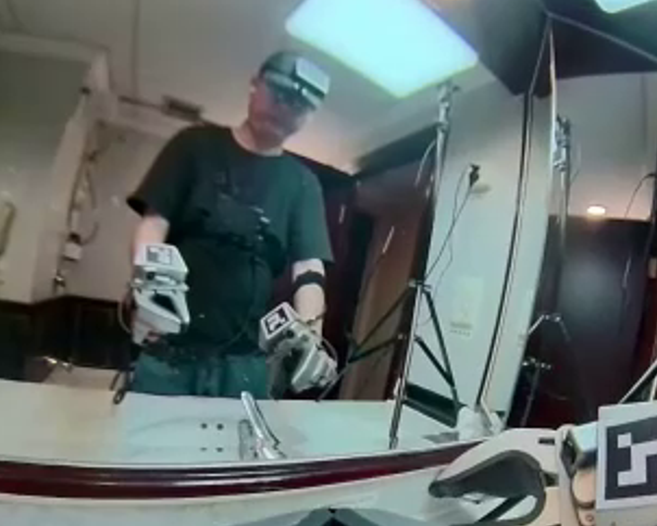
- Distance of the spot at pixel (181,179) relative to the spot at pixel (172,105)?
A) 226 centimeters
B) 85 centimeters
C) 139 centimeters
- C)
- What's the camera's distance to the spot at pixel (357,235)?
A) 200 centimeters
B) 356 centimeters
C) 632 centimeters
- A)
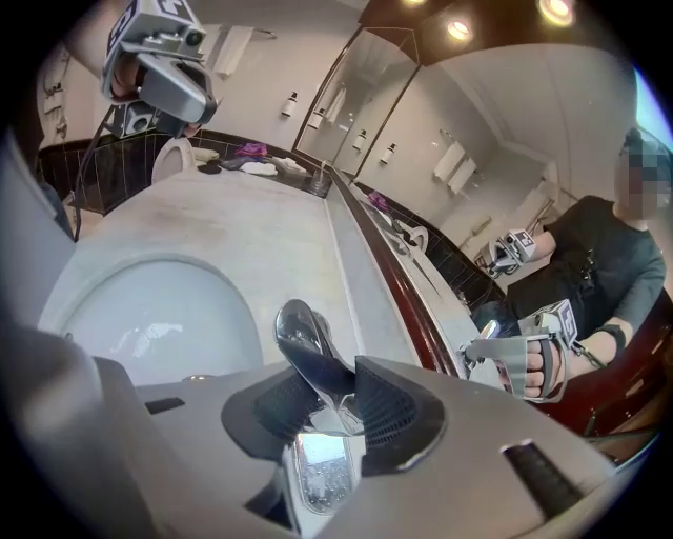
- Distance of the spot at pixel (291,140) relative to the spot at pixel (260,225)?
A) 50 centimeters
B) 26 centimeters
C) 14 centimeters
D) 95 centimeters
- D)
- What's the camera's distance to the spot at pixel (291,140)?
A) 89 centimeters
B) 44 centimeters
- A)
